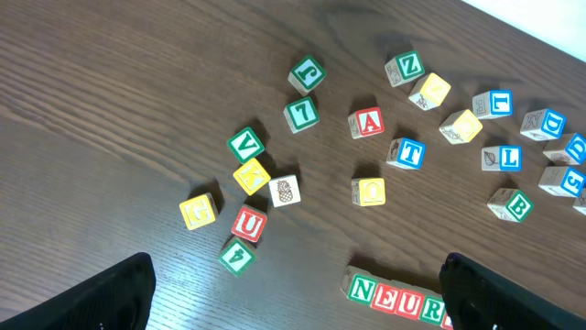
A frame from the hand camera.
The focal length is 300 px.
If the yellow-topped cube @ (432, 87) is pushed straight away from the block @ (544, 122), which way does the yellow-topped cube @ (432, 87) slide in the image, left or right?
Left

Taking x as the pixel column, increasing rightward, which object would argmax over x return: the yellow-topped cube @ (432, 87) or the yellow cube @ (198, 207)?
The yellow-topped cube

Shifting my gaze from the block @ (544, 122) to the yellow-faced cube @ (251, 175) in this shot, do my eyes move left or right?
Left

